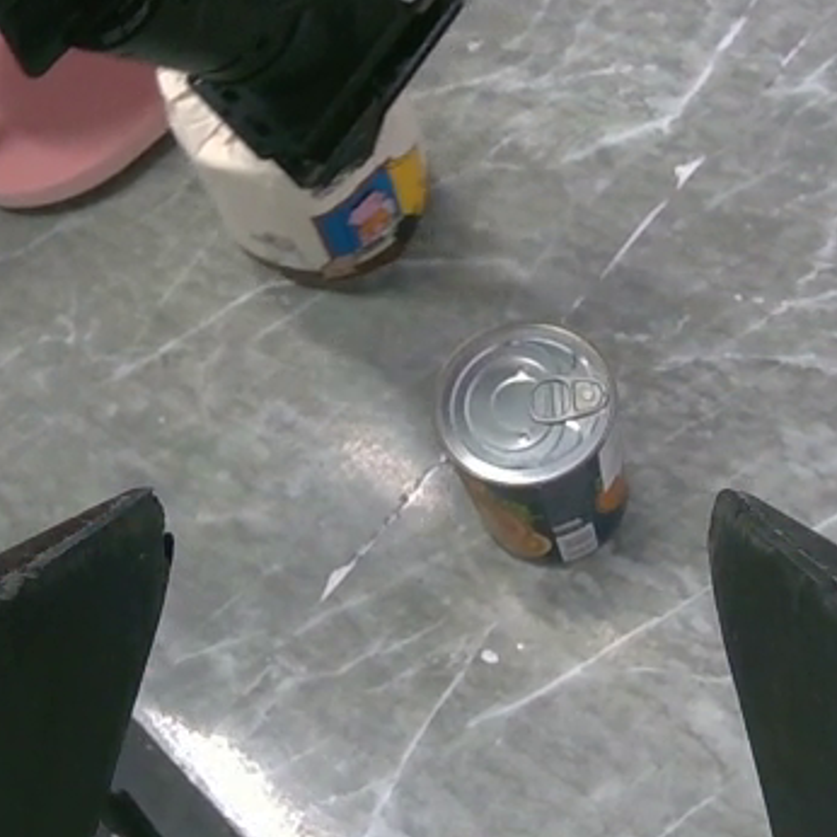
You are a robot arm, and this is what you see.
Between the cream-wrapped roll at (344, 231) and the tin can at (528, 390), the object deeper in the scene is the cream-wrapped roll.
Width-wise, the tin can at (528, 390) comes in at 6.5 cm.
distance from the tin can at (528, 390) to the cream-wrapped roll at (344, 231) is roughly 16.8 cm
